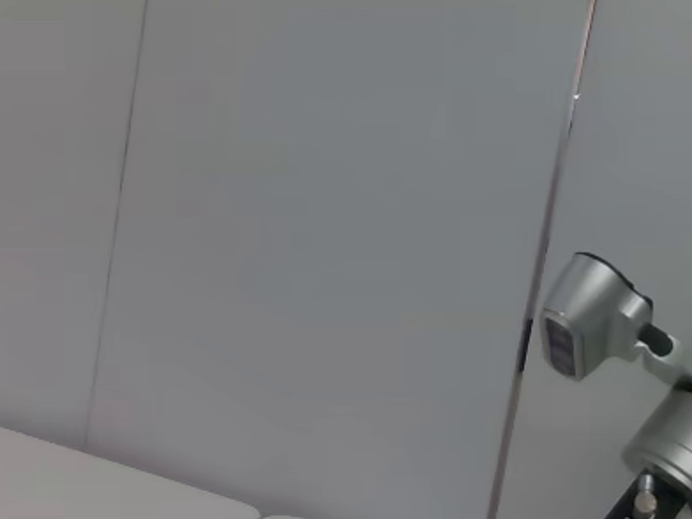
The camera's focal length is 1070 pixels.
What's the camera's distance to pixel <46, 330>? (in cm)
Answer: That's 94.2cm.
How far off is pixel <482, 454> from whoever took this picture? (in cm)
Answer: I'd say 80.5cm.
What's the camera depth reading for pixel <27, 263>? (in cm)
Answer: 94.6cm from the camera.
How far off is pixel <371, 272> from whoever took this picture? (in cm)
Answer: Maybe 83.0cm.
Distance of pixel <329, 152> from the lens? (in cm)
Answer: About 83.9cm from the camera.
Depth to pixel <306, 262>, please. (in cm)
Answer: Pixel <306, 262> sits about 85.0cm away.
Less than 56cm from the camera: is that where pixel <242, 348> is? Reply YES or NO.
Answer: NO
